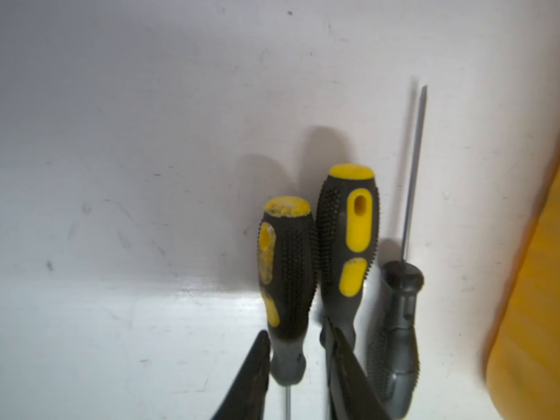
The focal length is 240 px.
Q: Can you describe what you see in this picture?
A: Three screwdrivers, two with black-and-yellow handles and one with an all-black handle, lie on a scuffed white surface, with a yellow-orange object at the right edge and dark gripper fingers at the bottom.
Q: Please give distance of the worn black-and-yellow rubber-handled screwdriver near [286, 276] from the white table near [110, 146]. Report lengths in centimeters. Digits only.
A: 8.4
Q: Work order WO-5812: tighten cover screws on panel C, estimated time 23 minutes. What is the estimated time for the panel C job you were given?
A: The estimated time is 23 minutes.
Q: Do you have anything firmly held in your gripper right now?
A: Nothing clearly held
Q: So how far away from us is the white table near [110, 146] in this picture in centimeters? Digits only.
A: 9.8
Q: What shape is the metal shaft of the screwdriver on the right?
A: Long, thin and straight
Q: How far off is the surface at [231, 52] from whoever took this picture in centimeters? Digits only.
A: 9.2
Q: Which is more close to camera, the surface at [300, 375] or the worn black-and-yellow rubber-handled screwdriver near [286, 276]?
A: worn black-and-yellow rubber-handled screwdriver near [286, 276]
